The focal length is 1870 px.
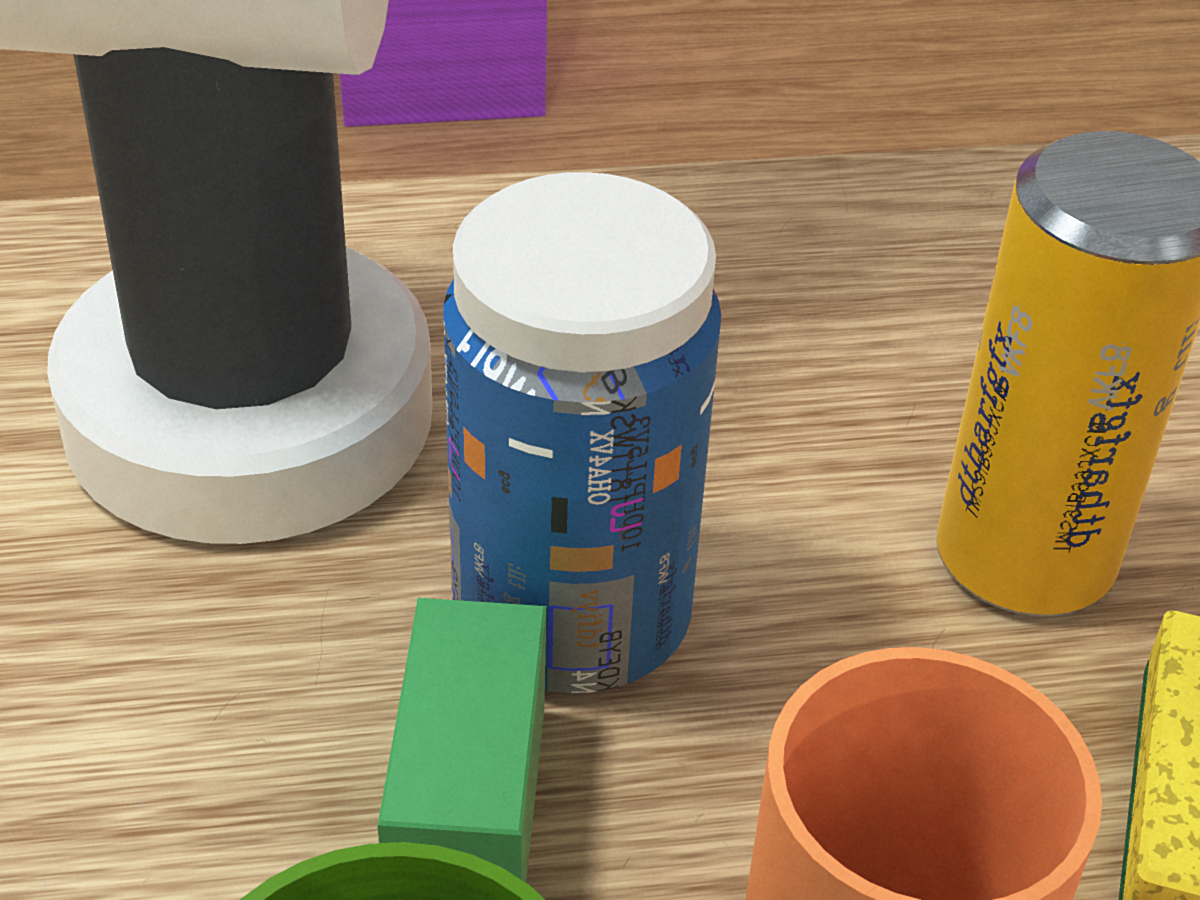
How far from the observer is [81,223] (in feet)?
2.148

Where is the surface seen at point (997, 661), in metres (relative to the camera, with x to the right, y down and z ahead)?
(0.111, 0.059, 0.522)

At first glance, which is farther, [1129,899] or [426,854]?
[1129,899]

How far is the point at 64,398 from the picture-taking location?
1.769ft

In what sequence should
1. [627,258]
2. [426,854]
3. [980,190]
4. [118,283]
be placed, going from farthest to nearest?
1. [980,190]
2. [118,283]
3. [627,258]
4. [426,854]

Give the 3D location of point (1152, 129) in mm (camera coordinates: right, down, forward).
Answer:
(592, -344, 2009)

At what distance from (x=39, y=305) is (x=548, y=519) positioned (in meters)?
0.248

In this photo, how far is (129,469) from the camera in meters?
0.527

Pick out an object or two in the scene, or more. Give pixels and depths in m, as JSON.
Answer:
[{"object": "can", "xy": [1074, 371], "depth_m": 0.469}]

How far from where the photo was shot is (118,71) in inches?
18.25

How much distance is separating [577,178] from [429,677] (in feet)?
0.417

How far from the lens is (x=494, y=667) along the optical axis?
1.505 ft

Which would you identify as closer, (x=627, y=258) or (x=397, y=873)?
(x=397, y=873)

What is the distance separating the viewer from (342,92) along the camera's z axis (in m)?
1.926

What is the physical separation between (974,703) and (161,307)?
0.249 metres

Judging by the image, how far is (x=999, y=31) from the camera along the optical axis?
2147 millimetres

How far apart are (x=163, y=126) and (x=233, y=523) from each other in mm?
120

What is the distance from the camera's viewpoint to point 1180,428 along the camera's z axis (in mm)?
596
